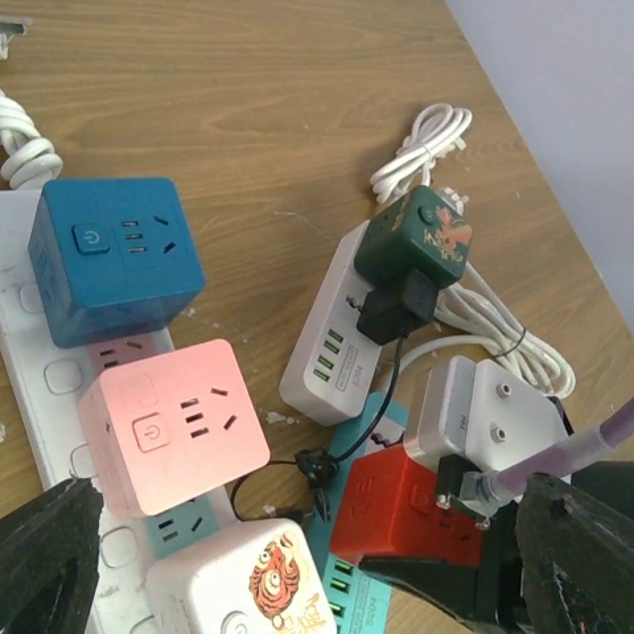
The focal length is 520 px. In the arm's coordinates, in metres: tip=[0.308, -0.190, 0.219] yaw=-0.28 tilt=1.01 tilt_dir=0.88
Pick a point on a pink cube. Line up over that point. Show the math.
Pink cube: at (167, 423)
Where the gripper would land: (84, 545)
Gap right in the image ≈ 0.008 m
Gap up in the image ≈ 0.042 m
Image right, in the arm's axes = (cos(yaw), sin(yaw)) = (cos(-0.28), sin(-0.28)) = (0.961, -0.276)
Image up, in the arm's axes = (-sin(yaw), cos(yaw)) = (0.276, 0.961)
Move = gap right × image right + gap up × image up = 0.008 × (0.961, -0.276) + 0.042 × (0.276, 0.961) = (0.019, 0.038) m
Goal = tip + move = (0.308, -0.190) + (0.019, 0.038) = (0.327, -0.152) m
Distance to move = √(0.019² + 0.038²) = 0.042 m
Lined up to begin with (within 0.02 m)? 0.042 ≥ 0.02, so no
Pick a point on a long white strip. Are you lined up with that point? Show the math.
Long white strip: at (3, 304)
Where the gripper would land: (84, 545)
Gap right in the image ≈ -0.059 m
Gap up in the image ≈ 0.105 m
Image right, in the arm's axes = (cos(yaw), sin(yaw)) = (cos(-0.28), sin(-0.28)) = (0.961, -0.276)
Image up, in the arm's axes = (-sin(yaw), cos(yaw)) = (0.276, 0.961)
Move = gap right × image right + gap up × image up = -0.059 × (0.961, -0.276) + 0.105 × (0.276, 0.961) = (-0.028, 0.117) m
Goal = tip + move = (0.308, -0.190) + (-0.028, 0.117) = (0.280, -0.073) m
Distance to move = √((-0.028)² + 0.117²) = 0.120 m
Lined up (within 0.02 m)? 0.120 ≥ 0.02, so no
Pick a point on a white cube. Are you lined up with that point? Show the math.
White cube: at (254, 583)
Where the gripper would land: (84, 545)
Gap right in the image ≈ 0.049 m
Gap up in the image ≈ -0.016 m
Image right, in the arm's axes = (cos(yaw), sin(yaw)) = (cos(-0.28), sin(-0.28)) = (0.961, -0.276)
Image up, in the arm's axes = (-sin(yaw), cos(yaw)) = (0.276, 0.961)
Move = gap right × image right + gap up × image up = 0.049 × (0.961, -0.276) + (-0.016) × (0.276, 0.961) = (0.043, -0.029) m
Goal = tip + move = (0.308, -0.190) + (0.043, -0.029) = (0.351, -0.219) m
Distance to move = √(0.043² + (-0.029)²) = 0.052 m
Lined up (within 0.02 m)? 0.052 ≥ 0.02, so no
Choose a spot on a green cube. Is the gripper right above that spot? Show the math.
Green cube: at (420, 238)
Where the gripper would land: (84, 545)
Gap right in the image ≈ 0.159 m
Gap up in the image ≈ 0.181 m
Image right, in the arm's axes = (cos(yaw), sin(yaw)) = (cos(-0.28), sin(-0.28)) = (0.961, -0.276)
Image up, in the arm's axes = (-sin(yaw), cos(yaw)) = (0.276, 0.961)
Move = gap right × image right + gap up × image up = 0.159 × (0.961, -0.276) + 0.181 × (0.276, 0.961) = (0.203, 0.130) m
Goal = tip + move = (0.308, -0.190) + (0.203, 0.130) = (0.511, -0.060) m
Distance to move = √(0.203² + 0.130²) = 0.241 m
Lined up (within 0.02 m)? 0.241 ≥ 0.02, so no
